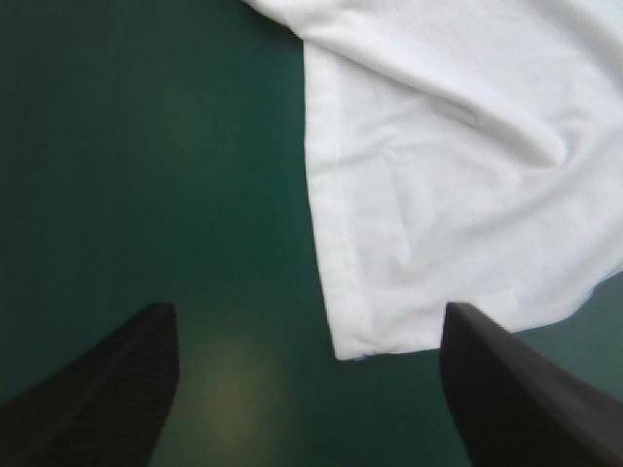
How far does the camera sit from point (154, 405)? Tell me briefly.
Close to 10.4 centimeters.
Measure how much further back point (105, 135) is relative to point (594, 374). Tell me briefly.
by 8.9 centimeters
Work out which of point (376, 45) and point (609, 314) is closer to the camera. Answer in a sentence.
The nearer one is point (609, 314).
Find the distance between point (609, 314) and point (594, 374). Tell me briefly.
Straight line: 3.1 centimeters.
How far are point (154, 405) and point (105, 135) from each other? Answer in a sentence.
I'd say 26.4 centimeters.
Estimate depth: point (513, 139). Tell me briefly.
Around 27.4 centimeters.
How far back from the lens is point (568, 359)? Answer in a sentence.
It's about 24.4 centimeters away.
